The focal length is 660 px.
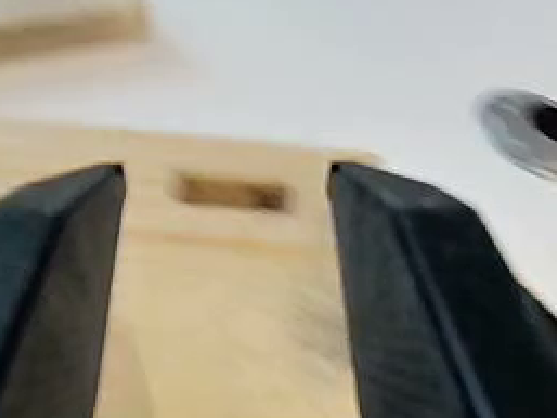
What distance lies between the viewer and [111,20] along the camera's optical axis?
0.25 meters

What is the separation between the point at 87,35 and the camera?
0.25 meters

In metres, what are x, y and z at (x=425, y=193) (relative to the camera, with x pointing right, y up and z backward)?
(0.017, 0.002, -0.081)

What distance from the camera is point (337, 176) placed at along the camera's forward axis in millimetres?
97

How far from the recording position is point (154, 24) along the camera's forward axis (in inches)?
11.02

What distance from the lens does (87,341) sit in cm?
7.9

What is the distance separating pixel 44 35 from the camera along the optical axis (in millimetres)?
234

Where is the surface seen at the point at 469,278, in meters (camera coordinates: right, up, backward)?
(0.019, -0.007, -0.069)

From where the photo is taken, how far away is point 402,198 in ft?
0.26

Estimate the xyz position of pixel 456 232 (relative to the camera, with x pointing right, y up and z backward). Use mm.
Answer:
(19, -2, -74)

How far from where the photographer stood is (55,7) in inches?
9.25

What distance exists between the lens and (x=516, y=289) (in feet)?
0.23
